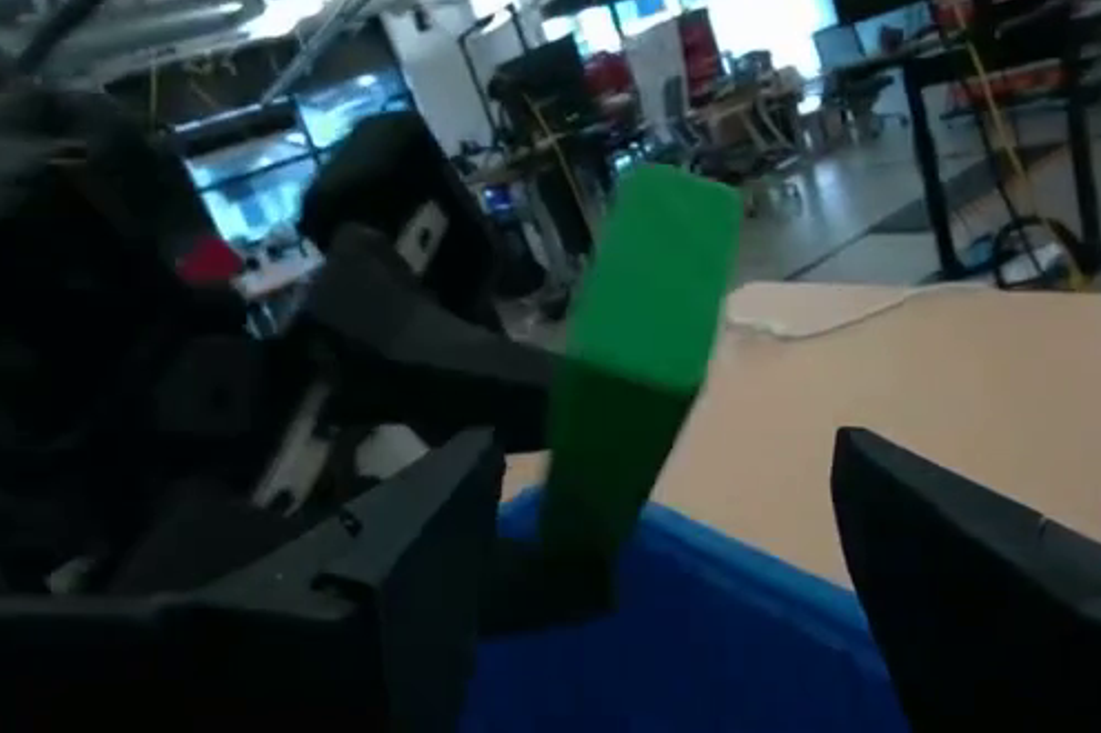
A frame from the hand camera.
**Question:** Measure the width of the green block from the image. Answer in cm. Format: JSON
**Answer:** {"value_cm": 1.5}

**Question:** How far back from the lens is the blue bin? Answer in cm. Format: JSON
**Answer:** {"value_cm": 37.9}

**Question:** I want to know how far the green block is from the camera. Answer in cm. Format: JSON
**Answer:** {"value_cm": 8.3}

